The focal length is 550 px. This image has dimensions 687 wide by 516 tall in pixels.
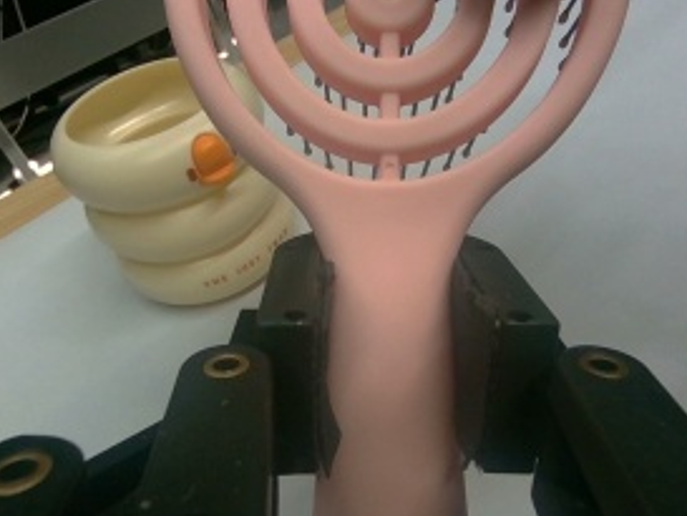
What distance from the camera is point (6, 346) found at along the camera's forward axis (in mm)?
297

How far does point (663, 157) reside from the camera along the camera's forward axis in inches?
12.21

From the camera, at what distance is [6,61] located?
1.48 meters

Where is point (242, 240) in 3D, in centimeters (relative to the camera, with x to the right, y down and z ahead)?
(-5.1, -0.9, 27.4)

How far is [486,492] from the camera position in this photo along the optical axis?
20.0 cm

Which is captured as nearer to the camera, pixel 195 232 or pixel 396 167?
pixel 396 167

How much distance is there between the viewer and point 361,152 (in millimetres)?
81

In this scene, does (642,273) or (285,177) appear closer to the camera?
(285,177)

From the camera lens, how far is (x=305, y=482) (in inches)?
8.45

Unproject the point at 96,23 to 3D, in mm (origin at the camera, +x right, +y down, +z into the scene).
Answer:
(-731, -694, 1600)

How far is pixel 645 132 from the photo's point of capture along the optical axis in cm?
32.8

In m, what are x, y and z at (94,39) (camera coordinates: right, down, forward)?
(-0.746, -0.656, 1.616)

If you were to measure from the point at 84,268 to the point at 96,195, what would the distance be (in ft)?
0.37

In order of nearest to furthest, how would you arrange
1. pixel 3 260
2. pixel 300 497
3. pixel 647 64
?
1. pixel 300 497
2. pixel 3 260
3. pixel 647 64

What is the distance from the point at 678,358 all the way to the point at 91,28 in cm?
178.2

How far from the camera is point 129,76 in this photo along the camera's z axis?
28.0cm

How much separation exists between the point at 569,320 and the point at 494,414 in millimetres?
195

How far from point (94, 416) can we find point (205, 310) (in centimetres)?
7.3

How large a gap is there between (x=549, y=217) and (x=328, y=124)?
0.788 ft

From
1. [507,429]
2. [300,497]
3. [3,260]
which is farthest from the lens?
[3,260]

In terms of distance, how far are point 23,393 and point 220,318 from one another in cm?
10.5

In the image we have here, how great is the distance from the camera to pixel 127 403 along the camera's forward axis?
10.05 inches
